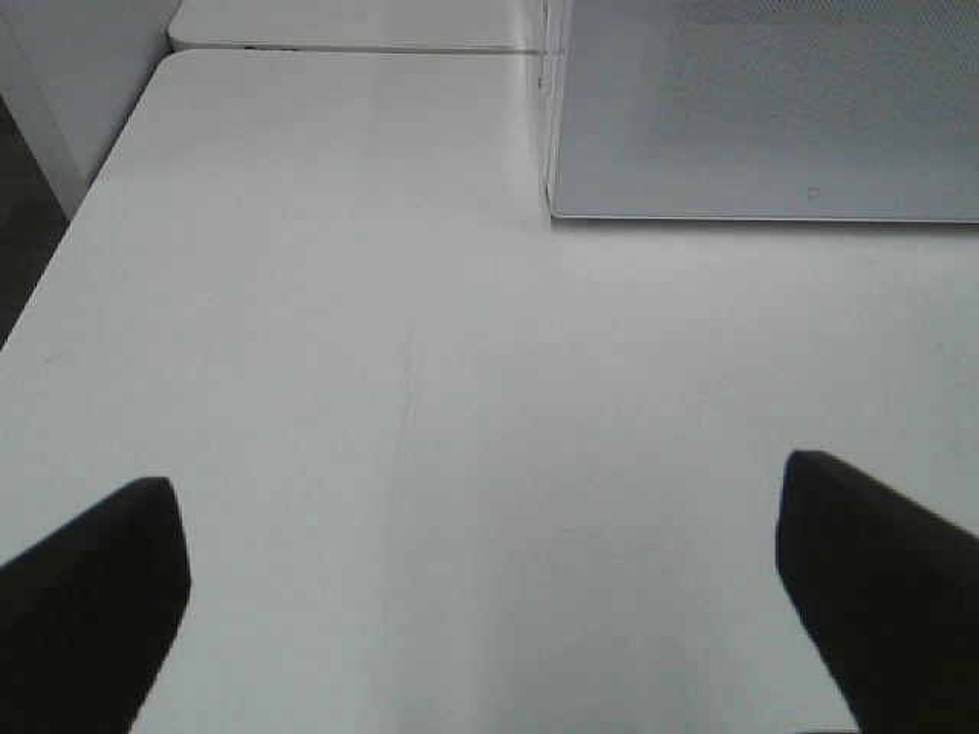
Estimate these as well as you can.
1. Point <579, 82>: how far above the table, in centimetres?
11.9
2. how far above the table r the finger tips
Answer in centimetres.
24.9
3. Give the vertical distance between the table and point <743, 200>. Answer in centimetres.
2.9
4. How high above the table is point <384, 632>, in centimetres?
0.0
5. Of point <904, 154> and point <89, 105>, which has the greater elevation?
point <904, 154>
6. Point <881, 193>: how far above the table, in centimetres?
3.6
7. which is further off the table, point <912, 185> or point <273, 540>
point <912, 185>
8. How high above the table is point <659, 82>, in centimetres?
11.7
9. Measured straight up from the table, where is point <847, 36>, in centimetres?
14.5
